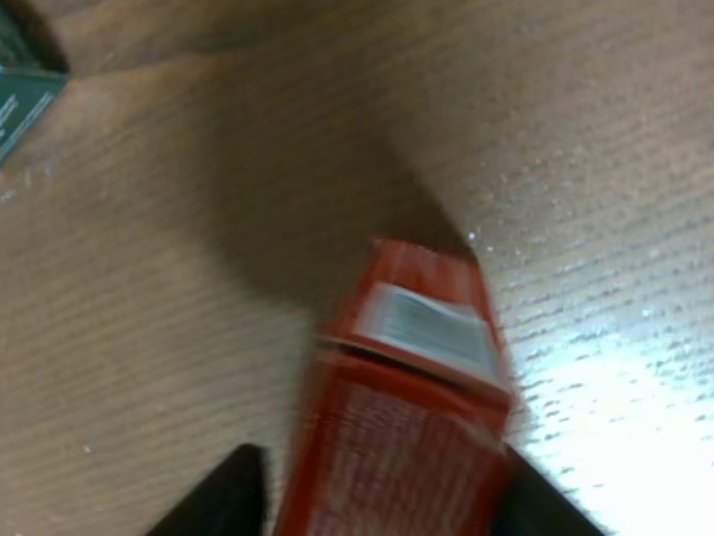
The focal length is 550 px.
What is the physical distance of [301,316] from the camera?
0.479 feet

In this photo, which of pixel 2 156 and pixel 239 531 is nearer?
pixel 239 531

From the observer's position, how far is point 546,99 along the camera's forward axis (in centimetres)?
12.4

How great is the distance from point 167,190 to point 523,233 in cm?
9.1

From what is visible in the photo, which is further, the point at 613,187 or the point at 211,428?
the point at 211,428

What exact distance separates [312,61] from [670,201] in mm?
89

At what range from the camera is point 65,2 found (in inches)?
5.39

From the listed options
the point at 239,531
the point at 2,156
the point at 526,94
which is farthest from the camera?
the point at 2,156

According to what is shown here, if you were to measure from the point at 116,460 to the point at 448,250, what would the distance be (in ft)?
0.39

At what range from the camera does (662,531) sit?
14.4 centimetres

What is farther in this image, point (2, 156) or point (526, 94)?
point (2, 156)

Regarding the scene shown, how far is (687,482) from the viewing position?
139mm

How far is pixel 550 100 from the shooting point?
0.12 m

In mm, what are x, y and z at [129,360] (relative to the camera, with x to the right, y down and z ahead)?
(-65, 26, 158)

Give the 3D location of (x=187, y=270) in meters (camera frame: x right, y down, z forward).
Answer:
(-0.045, 0.001, 0.148)

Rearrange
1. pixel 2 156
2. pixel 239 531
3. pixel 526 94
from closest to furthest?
pixel 239 531 → pixel 526 94 → pixel 2 156

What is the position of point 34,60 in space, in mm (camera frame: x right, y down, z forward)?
(-78, -50, 133)

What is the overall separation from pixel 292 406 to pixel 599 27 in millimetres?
120

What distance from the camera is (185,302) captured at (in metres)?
0.15

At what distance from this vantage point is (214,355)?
0.15 metres

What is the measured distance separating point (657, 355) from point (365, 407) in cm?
9.3

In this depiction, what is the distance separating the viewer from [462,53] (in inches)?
4.92

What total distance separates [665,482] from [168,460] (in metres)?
0.14
